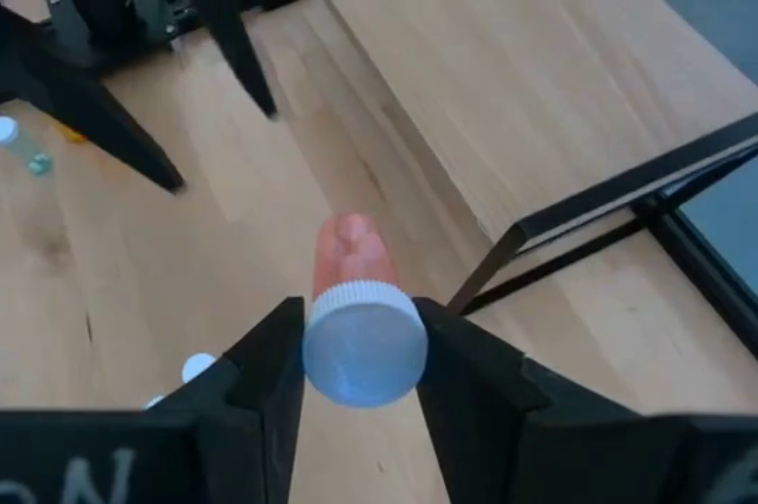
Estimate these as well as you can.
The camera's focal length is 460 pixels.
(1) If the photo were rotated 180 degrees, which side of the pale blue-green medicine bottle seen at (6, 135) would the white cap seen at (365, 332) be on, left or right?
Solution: left
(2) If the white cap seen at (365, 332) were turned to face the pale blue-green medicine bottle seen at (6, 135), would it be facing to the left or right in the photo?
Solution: left
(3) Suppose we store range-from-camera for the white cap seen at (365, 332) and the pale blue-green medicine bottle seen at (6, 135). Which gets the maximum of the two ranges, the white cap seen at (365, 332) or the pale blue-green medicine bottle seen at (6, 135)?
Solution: the pale blue-green medicine bottle
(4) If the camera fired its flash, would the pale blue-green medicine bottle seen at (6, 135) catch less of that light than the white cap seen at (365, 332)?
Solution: yes
